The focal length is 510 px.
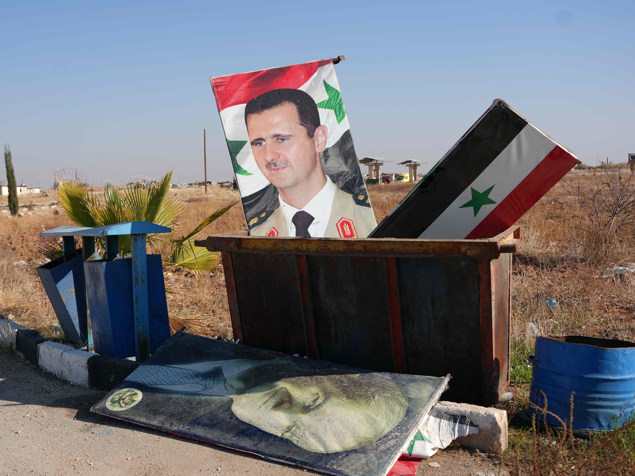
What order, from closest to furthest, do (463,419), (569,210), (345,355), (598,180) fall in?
1. (463,419)
2. (345,355)
3. (569,210)
4. (598,180)

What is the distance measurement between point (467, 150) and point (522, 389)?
1.99 m

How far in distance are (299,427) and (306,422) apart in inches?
2.2

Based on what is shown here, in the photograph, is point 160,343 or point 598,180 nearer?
point 160,343

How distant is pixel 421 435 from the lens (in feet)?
10.9

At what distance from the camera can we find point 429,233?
4.64m

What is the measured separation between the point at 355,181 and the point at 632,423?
4.53 metres

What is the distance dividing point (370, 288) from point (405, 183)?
54.1m

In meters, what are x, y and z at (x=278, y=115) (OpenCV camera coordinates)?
(-0.50, -1.56, 6.48)

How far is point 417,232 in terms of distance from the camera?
4.81 metres

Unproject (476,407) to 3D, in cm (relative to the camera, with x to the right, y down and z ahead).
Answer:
(104, 111, 342)

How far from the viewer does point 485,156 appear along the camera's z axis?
429cm

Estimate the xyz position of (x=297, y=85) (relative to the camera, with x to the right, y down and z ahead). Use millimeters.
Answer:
(-261, -1972, 6597)

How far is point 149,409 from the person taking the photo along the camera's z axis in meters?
3.80

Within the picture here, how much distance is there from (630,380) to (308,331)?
223 centimetres

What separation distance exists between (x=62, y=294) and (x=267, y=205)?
2548mm

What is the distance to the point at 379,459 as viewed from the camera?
3025 millimetres

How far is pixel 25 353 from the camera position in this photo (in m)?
5.38

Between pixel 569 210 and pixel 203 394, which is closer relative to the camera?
pixel 203 394

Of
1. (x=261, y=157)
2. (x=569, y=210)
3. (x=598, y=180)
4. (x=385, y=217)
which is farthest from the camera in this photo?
(x=598, y=180)

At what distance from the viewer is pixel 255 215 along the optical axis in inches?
247

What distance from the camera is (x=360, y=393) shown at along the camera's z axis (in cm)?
358

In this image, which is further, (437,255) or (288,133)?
(288,133)
